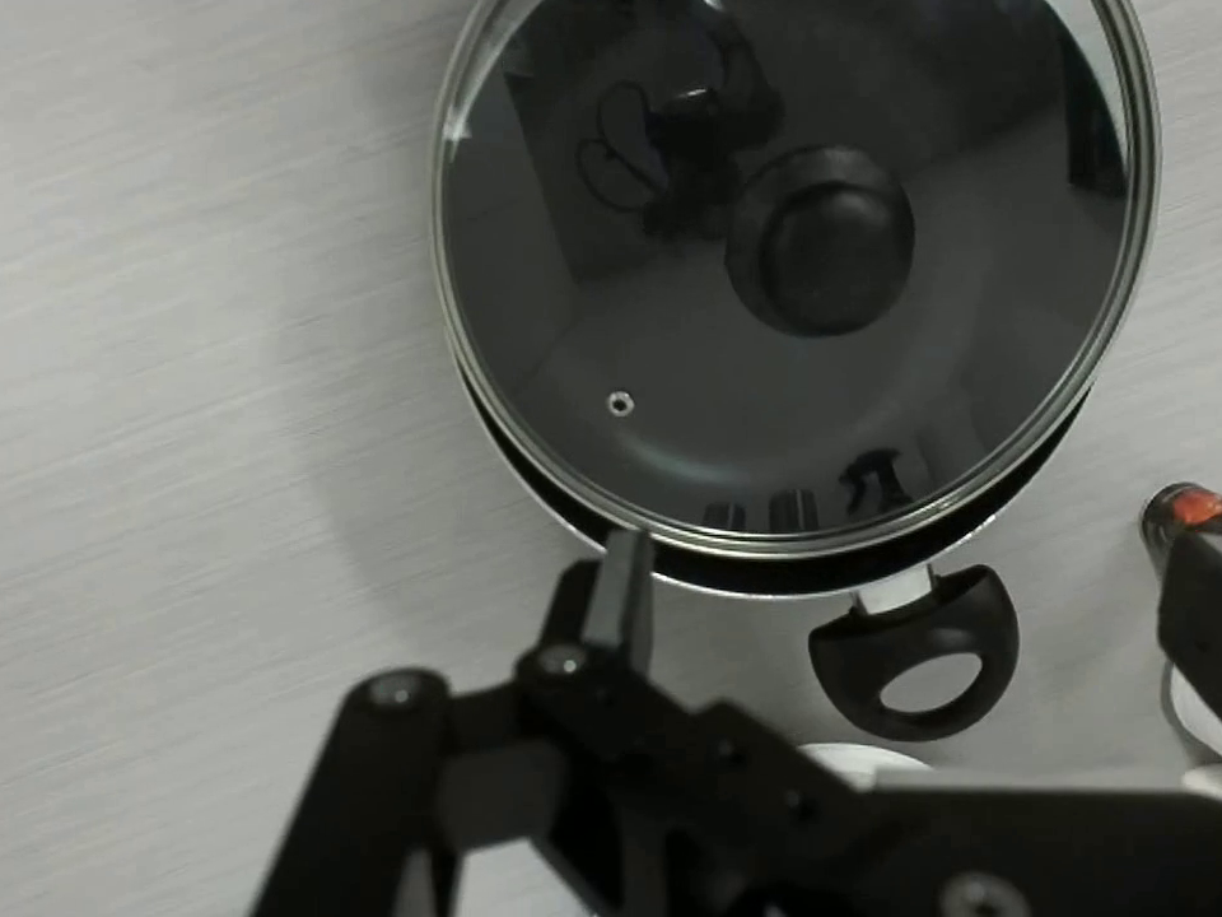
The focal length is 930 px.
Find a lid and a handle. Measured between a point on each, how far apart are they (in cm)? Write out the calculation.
Lid: at (792, 201), depth ≈ 27.9 cm
Handle: at (864, 647), depth ≈ 38.5 cm
Difference across the image ≈ 15.9 cm
Depth difference = 38.5 - 27.9 = 10.6 cm
Total distance = sqrt(difference across the image^2 + depth difference^2) = sqrt(15.9^2 + 10.6^2) = 19.1 cm
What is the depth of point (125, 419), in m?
0.421
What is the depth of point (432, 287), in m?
0.423
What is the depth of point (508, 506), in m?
0.453
